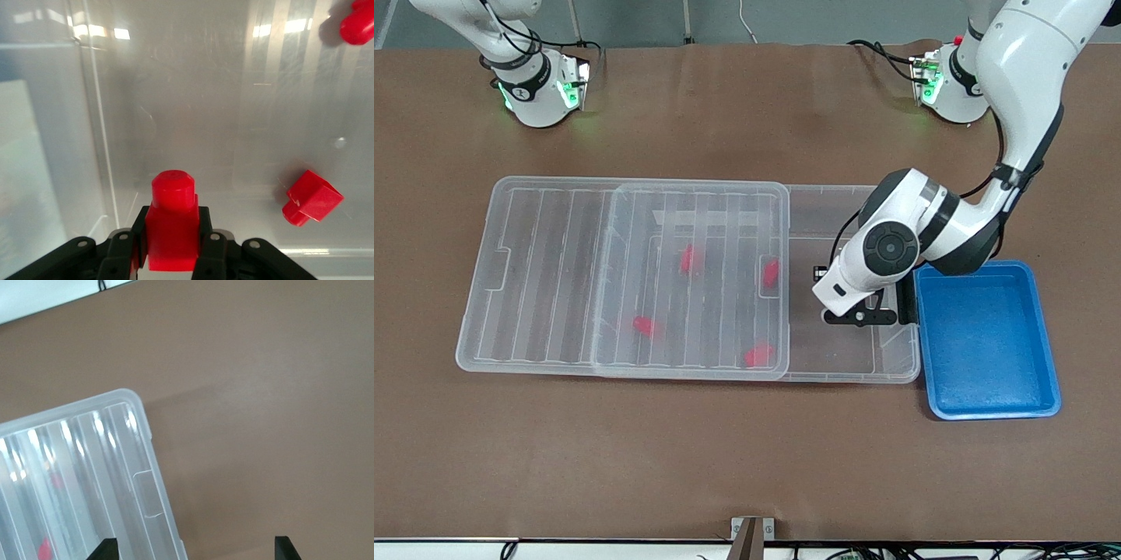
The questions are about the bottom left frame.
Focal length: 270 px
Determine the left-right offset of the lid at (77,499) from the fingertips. 24.5 cm to the left, approximately.
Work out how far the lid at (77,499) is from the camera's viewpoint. Depth: 49.5 cm.
